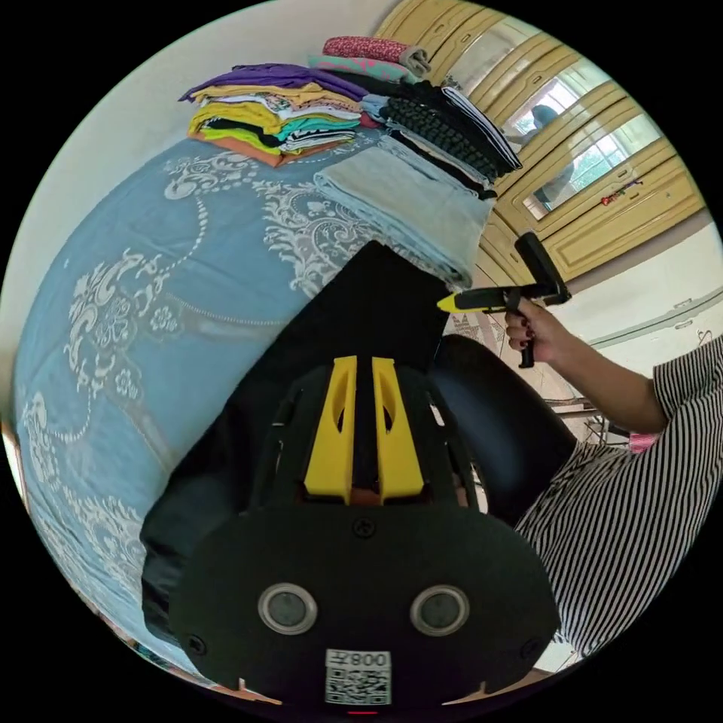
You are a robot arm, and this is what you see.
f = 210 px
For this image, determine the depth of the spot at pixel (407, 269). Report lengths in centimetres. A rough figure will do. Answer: ~39 centimetres
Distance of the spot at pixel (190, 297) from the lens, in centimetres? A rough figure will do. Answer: ~26 centimetres
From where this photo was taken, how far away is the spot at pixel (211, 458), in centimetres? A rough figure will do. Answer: ~22 centimetres
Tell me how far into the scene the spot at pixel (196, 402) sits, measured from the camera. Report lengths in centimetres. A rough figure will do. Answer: ~24 centimetres
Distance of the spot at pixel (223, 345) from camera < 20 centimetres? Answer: no
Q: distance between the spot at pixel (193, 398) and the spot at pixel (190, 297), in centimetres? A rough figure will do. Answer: ~16 centimetres
